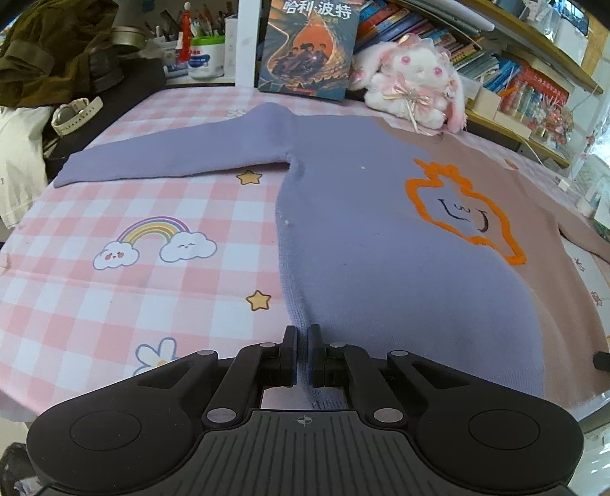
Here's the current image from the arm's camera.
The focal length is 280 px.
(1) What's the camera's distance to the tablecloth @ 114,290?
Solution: I'd say 17.0 centimeters.
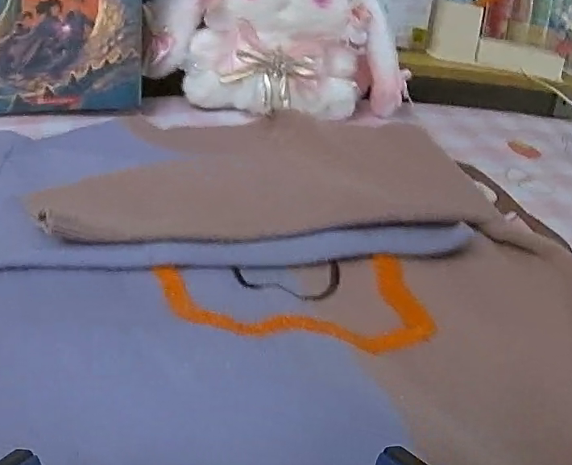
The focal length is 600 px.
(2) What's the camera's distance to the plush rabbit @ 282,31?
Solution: I'd say 50.3 centimeters.
